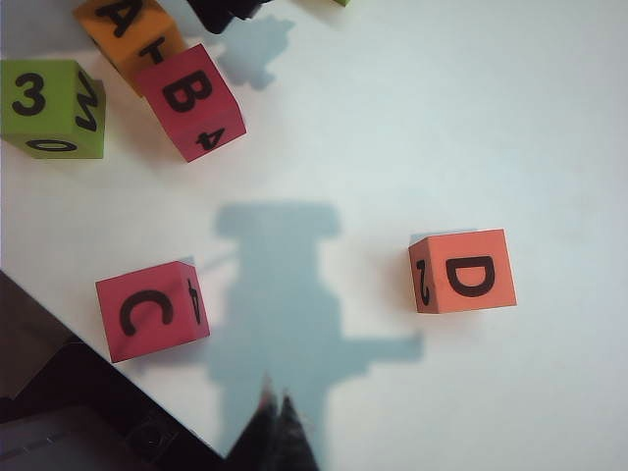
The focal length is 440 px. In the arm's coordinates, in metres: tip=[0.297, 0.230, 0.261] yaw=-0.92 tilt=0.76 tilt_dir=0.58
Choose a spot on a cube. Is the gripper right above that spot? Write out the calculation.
Cube: at (127, 32)
Spot straight below the gripper: (288, 351)
Error right in the picture ~ -0.115 m
Error up in the picture ~ 0.209 m
Picture right, in the arm's axes = (cos(yaw), sin(yaw)) = (cos(-0.92), sin(-0.92)) = (0.606, -0.796)
Picture up, in the arm's axes = (-sin(yaw), cos(yaw)) = (0.796, 0.606)
Move = error right * picture right + error up * picture up = -0.115 * (0.606, -0.796) + 0.209 * (0.796, 0.606) = (0.097, 0.218) m
Goal = tip + move = (0.297, 0.230) + (0.097, 0.218) = (0.394, 0.448) m
Distance to move = sqrt(0.097**2 + 0.218**2) = 0.239 m
Lined up (within 0.02 m)? 0.239 >= 0.02, so no
